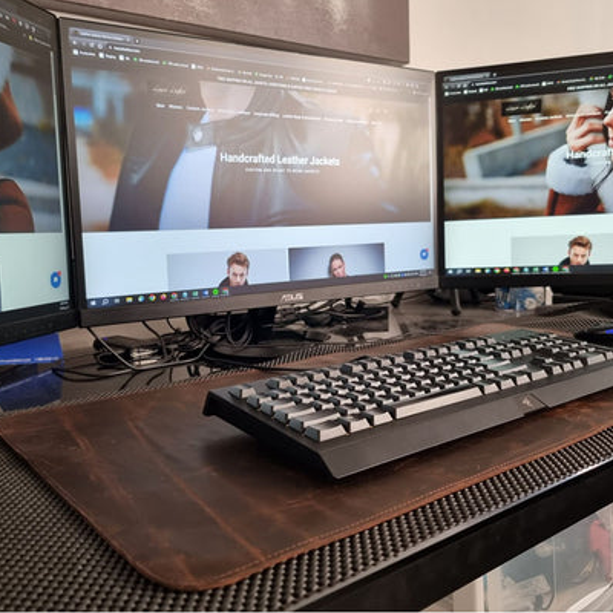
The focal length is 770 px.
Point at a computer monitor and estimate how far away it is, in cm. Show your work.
Position in the image: (241, 175)
Edge pixels: (72, 154), (434, 196)
Size in pixels = sqrt((434 - 72)**2 + (196 - 154)**2) = 364 px
Real size ~ 49.8 cm
Distance = focal length * real size / size in pixels = 770 * 49.8 / 364 = 105.3 cm
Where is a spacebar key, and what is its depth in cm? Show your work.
Position in the image: (431, 402)
Edge pixels: (386, 411), (480, 391)
Size in pixels = sqrt((480 - 386)**2 + (411 - 391)**2) = 96 px
Real size ~ 8.9 cm
Distance = focal length * real size / size in pixels = 770 * 8.9 / 96 = 71.4 cm
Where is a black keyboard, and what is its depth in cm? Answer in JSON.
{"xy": [419, 397], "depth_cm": 72.7}
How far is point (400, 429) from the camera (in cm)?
68.7
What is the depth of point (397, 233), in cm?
118.4
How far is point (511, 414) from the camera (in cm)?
74.5
